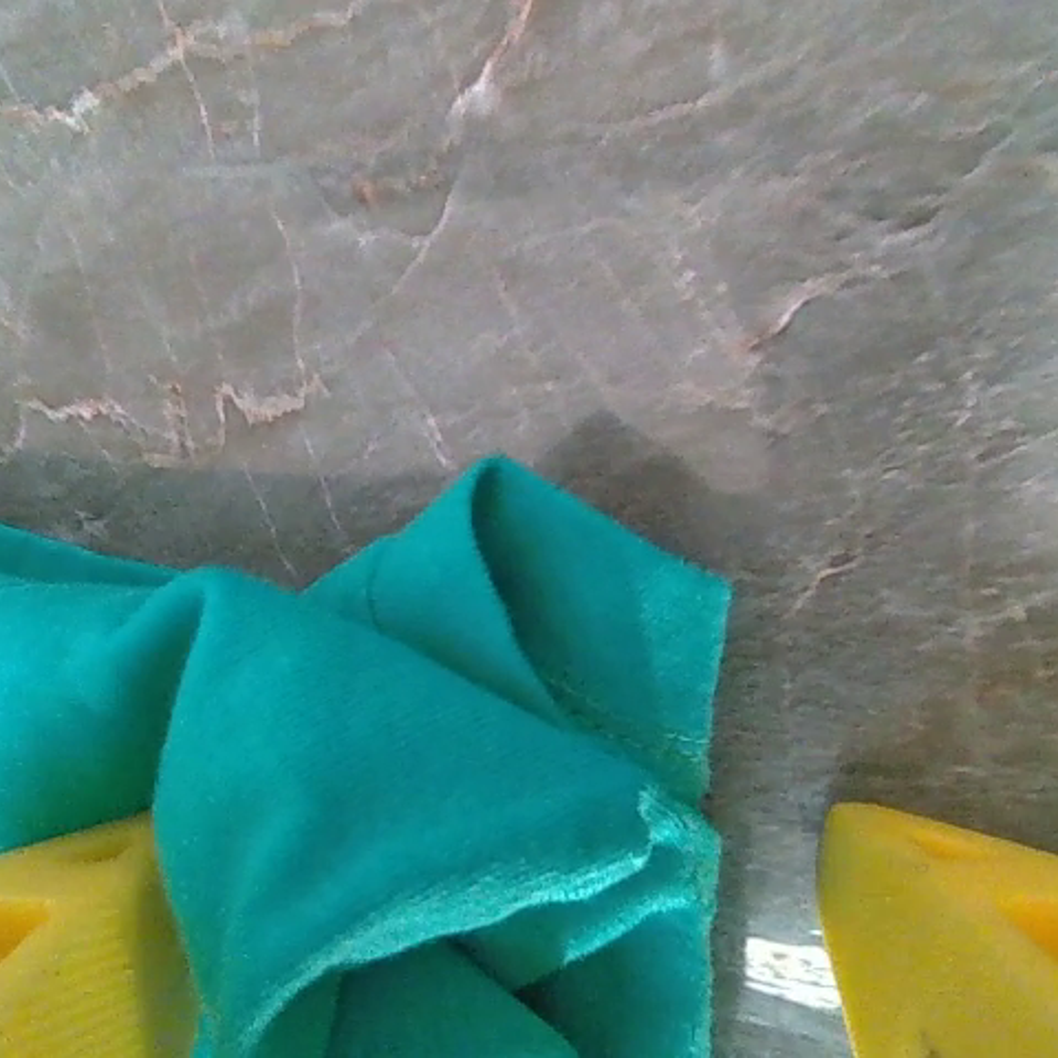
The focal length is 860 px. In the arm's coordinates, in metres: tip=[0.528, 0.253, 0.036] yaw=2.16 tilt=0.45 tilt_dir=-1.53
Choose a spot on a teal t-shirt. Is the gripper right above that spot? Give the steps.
Teal t-shirt: pixel (378, 796)
Where the gripper would land: (519, 845)
Offset right in the picture ~ -0.002 m
Offset up in the picture ~ 0.019 m
Picture right, in the arm's axes = (cos(yaw), sin(yaw)) = (cos(2.16), sin(2.16)) = (-0.556, 0.831)
Picture up, in the arm's axes = (-sin(yaw), cos(yaw)) = (-0.831, -0.556)
Move = offset right * picture right + offset up * picture up = -0.002 * (-0.556, 0.831) + 0.019 * (-0.831, -0.556) = (-0.015, -0.012) m
Goal = tip + move = (0.528, 0.253) + (-0.015, -0.012) = (0.513, 0.241) m
Length of the move = sqrt((-0.015)**2 + (-0.012)**2) = 0.019 m
Lined up (within 0.02 m)? 0.019 < 0.02, so yes
